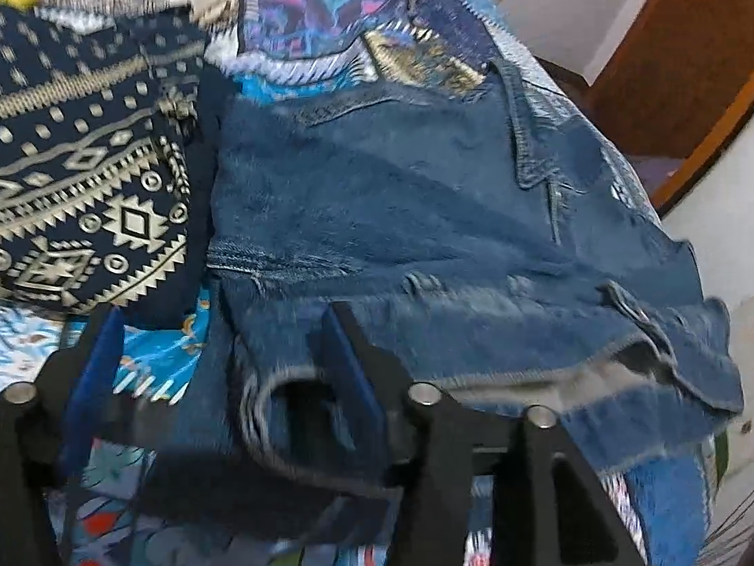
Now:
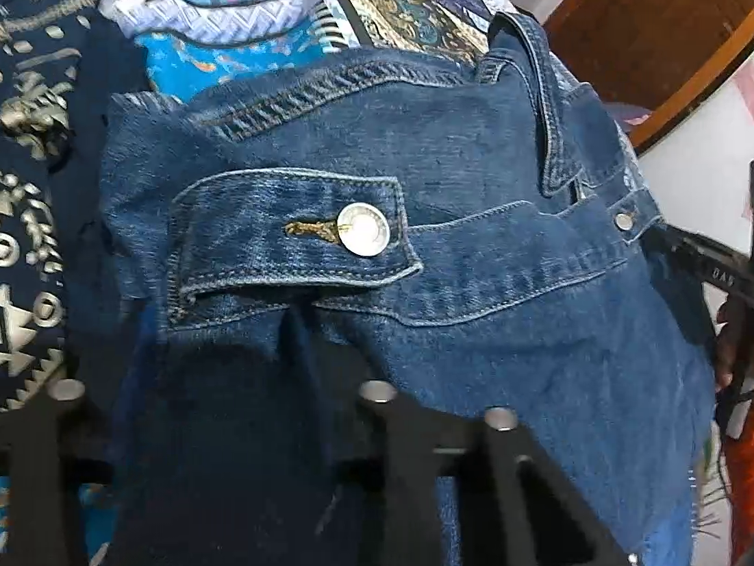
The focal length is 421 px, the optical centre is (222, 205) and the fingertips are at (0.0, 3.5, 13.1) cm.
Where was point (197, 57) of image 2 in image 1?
[274, 91]
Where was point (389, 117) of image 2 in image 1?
[390, 122]
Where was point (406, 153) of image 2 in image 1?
[402, 145]
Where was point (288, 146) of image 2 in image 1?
[327, 134]
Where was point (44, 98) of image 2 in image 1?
[182, 100]
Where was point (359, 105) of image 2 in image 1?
[370, 114]
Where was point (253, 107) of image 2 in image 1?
[308, 111]
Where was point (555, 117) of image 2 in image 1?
[526, 130]
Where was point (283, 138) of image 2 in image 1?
[325, 129]
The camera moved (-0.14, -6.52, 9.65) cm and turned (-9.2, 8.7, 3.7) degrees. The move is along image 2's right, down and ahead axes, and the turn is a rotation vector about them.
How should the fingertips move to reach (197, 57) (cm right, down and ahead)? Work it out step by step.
Same point in image 1: (274, 91)
Lens distortion: small
With the camera's turn undone = (274, 91) rotated by (9.2, -8.7, -3.7) degrees = (201, 14)
Shift in y = 14 − 57 = -43 px
Pixels from centre = 14 − 205 = -191 px
Depth = (focal length × move down − pixels from centre × move ahead) ÷ shift = (421 × (-6.52) − (-191) × 9.65) ÷ (-43) = (-2744.92 − (-1843.15)) ÷ (-43) = -901.77 ÷ (-43) = 21.0 cm
Right of the camera ≈ -1.3 cm
Down from the camera ≈ -7.7 cm
Offset = (right, down, depth) − fingertips = (-1.3, -7.7, 21.0) − (0.0, 3.5, 13.1) = (-1.3, -11.2, 7.9) cm
Is that point where the fingertips would close? no
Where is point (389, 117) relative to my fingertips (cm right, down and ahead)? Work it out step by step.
Same point in image 1: (390, 122)
Lens distortion: too large to triangulate
Depth ≈ 15.3 cm
Right of the camera ≈ 6.5 cm
Down from the camera ≈ -3.5 cm
Offset = (right, down, depth) − fingertips = (6.5, -3.5, 15.3) − (0.0, 3.5, 13.1) = (6.5, -7.0, 2.2) cm
Is that point where the fingertips would close? no
